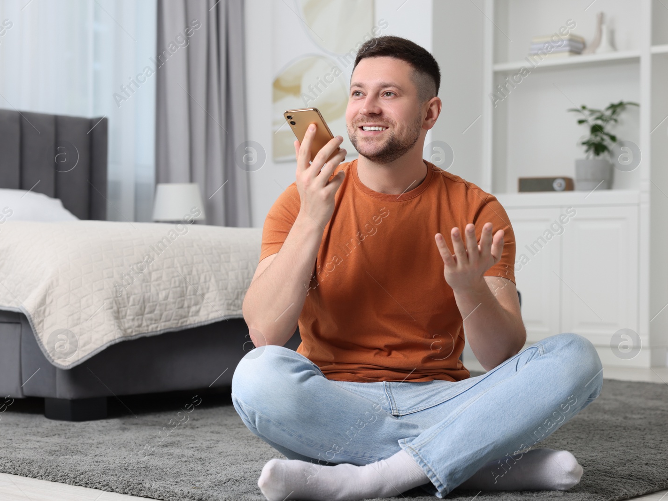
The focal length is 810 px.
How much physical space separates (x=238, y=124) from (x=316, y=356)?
372cm

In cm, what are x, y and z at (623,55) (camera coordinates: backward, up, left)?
(-416, 100, -149)

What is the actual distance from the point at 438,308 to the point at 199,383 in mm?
1187

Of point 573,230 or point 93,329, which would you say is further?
point 573,230

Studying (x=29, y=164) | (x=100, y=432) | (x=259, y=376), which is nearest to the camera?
(x=259, y=376)

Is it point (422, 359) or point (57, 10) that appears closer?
point (422, 359)

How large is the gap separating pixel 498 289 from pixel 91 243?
4.23ft

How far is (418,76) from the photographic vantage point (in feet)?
4.99

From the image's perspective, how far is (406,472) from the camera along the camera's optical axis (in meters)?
1.31

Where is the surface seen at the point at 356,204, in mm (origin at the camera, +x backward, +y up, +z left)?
(-1541, 88, -43)

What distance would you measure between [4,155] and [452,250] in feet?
9.81

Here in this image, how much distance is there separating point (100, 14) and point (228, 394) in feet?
8.32

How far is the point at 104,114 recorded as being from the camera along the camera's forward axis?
4.46 m

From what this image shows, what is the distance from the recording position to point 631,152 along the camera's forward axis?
4203 millimetres

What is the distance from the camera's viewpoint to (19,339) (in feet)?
7.55

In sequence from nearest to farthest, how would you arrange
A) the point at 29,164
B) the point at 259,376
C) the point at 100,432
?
the point at 259,376 → the point at 100,432 → the point at 29,164

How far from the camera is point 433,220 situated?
1.52m

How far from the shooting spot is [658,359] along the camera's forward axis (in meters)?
4.07

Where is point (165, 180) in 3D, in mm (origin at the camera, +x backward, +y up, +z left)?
(-4748, 409, 982)

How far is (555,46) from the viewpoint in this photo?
14.3 ft

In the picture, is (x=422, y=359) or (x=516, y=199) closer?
(x=422, y=359)

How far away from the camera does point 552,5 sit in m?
4.58

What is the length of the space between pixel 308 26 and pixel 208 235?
2559 millimetres
